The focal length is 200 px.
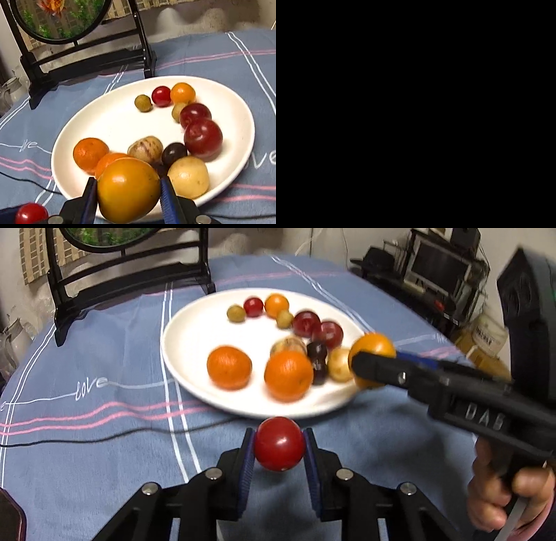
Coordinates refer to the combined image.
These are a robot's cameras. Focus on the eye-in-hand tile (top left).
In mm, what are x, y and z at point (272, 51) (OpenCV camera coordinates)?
(298, -141, 361)

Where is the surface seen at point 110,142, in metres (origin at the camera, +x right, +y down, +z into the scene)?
(-0.039, 0.042, 0.282)

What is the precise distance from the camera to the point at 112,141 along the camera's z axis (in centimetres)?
28.2

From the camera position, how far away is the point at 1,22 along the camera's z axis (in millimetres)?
1212

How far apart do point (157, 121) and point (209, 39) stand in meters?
0.357

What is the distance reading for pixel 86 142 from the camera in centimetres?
23.1

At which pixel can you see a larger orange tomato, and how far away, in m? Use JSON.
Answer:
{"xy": [128, 191], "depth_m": 0.100}

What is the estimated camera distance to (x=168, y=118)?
28.9 cm

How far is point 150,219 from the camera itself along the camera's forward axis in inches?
5.54

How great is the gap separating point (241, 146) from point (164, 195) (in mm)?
129

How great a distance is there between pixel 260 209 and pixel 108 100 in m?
0.278

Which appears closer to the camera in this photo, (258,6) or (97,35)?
(258,6)

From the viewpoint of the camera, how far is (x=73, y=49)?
0.489 metres

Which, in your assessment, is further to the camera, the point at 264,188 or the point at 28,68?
the point at 28,68

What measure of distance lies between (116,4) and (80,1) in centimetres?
51.5

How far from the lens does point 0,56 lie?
1379 mm

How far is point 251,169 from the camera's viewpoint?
0.179 meters

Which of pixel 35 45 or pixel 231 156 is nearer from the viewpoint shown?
pixel 231 156
